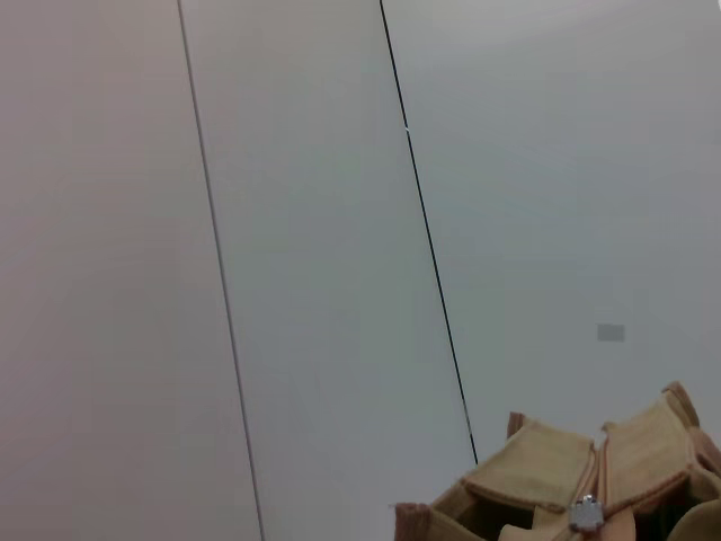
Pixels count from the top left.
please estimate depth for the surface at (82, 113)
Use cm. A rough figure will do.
52 cm
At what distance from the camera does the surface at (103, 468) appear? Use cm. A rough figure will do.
46 cm
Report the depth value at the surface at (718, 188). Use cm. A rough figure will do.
77 cm
